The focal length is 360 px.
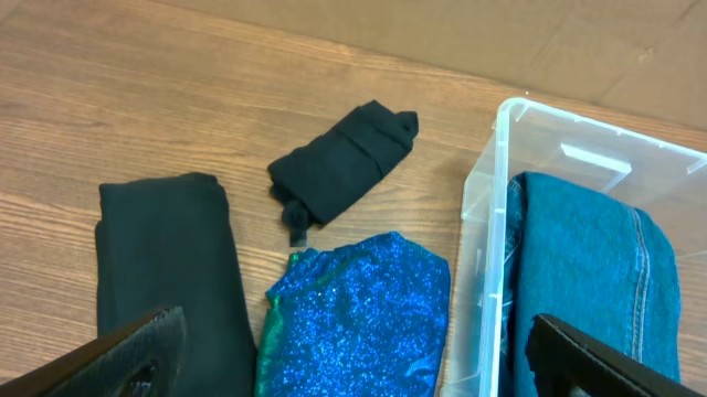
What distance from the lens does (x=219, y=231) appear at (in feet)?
1.203

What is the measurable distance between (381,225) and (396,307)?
0.427 feet

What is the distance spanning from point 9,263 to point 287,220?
28.4 centimetres

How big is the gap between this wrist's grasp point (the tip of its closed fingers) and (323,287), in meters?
0.244

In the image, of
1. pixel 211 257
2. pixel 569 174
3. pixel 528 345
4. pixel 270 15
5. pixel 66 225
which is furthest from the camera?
pixel 270 15

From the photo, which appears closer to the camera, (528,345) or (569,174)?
(528,345)

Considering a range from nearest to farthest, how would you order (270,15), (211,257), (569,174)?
(211,257) < (569,174) < (270,15)

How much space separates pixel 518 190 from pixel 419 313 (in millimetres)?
200

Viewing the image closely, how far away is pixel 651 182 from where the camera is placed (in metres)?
0.428

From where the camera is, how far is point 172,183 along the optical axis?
366mm

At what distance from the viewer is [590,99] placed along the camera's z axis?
2.045 feet

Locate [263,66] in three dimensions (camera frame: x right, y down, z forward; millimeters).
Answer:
(-141, -203, 547)

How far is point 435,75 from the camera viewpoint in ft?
1.962

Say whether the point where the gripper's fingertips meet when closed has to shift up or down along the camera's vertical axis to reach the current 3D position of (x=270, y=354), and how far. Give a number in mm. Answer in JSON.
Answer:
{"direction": "down", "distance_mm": 97}

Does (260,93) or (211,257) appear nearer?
(211,257)

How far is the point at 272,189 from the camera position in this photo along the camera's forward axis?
444 millimetres

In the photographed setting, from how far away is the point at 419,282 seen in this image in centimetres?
35.8

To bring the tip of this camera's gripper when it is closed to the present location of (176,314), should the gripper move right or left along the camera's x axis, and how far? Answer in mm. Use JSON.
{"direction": "left", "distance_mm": 46}

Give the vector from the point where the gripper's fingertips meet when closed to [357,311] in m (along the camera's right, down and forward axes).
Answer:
(0.003, 0.069, 0.232)

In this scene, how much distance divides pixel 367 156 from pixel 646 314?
34.3 centimetres

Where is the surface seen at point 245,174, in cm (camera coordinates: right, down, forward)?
(-13.9, -3.1, 45.4)

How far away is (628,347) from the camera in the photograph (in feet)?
1.116

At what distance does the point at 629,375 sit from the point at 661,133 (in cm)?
75.1

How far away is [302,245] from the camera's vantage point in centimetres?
42.1

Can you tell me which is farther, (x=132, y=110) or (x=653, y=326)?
(x=132, y=110)

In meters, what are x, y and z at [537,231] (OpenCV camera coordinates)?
(0.197, 0.034, 0.386)

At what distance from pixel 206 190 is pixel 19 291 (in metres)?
0.205
